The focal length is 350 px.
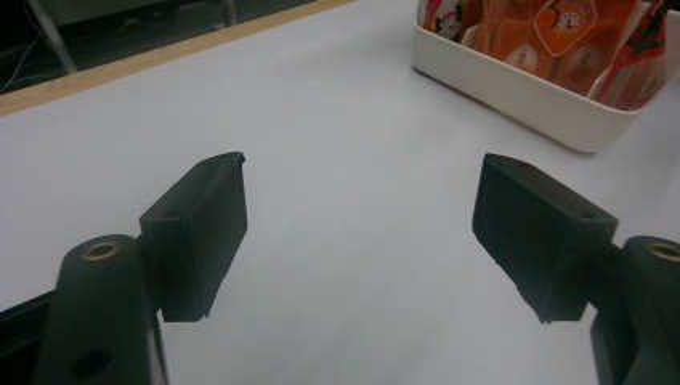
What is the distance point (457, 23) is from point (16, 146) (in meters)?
0.407

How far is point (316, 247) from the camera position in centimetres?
22.7

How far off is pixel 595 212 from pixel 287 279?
0.167 meters

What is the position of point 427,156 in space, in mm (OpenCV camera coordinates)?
(76, -30, 298)

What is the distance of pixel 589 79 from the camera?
341 millimetres

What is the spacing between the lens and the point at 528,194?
0.084 m

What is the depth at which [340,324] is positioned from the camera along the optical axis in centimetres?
19.3

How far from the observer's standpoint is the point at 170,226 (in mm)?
73

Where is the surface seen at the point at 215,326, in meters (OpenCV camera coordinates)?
(-0.066, 0.073, 0.187)

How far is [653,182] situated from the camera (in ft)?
0.965

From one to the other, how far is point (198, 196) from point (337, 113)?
0.265 metres

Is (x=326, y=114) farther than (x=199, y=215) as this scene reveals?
Yes

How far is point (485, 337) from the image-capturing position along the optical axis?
7.60 inches

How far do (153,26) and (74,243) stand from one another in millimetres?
2111

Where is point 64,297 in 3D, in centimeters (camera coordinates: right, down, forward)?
(-4.7, 1.8, 5.9)

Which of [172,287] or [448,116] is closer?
[172,287]

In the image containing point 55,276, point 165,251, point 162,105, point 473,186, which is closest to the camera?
point 165,251

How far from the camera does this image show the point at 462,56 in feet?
1.100

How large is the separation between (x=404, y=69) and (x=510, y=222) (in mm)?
342

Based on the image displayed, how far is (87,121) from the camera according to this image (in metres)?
0.300

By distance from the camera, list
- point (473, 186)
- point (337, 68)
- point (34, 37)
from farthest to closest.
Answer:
point (34, 37) > point (337, 68) > point (473, 186)

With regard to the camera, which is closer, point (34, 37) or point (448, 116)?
point (448, 116)

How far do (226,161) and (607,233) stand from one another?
94mm
